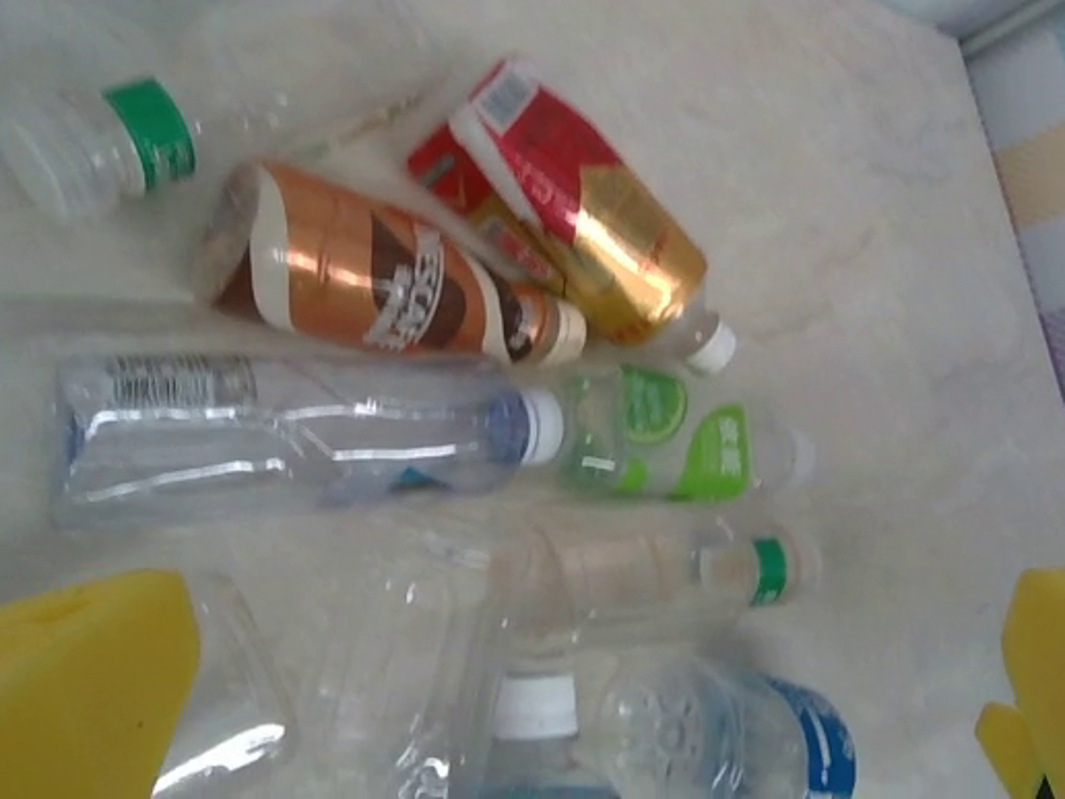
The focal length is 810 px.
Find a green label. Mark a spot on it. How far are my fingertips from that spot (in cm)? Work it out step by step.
Where the fingertips would meet: pixel (599, 612), depth ~ 9.3 cm
Green label: pixel (143, 106), depth ~ 27.1 cm
Forward = object depth - fingertip depth = 27.1 - 9.3 = 17.8 cm
Right of the fingertips ~ -15.2 cm
Down from the fingertips ~ -10.3 cm
Straight-line distance = sqrt(forward**2 + right**2 + down**2) = sqrt(17.8**2 + (-15.2)**2 + (-10.3)**2) = 25.6 cm
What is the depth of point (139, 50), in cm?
32.4
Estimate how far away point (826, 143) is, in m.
0.61
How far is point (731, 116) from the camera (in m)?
0.55
